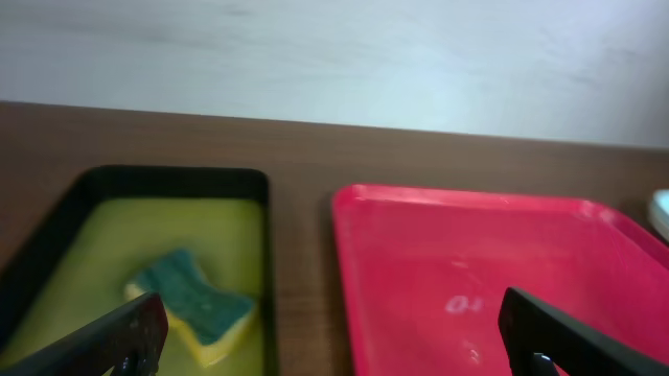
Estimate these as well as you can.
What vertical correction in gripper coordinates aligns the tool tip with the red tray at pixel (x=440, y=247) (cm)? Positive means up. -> -15.3
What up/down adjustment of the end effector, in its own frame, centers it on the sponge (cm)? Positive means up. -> -11.7
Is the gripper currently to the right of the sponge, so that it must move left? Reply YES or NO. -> YES
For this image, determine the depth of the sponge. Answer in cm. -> 24.5
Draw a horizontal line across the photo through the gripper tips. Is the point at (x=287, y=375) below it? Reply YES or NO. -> YES
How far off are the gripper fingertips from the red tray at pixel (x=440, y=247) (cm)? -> 30.9
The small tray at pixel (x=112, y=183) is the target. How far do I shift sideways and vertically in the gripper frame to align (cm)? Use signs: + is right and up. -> -23.6, -8.0
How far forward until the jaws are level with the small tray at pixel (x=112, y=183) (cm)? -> 25.1
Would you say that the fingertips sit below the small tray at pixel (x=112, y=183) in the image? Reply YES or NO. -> YES
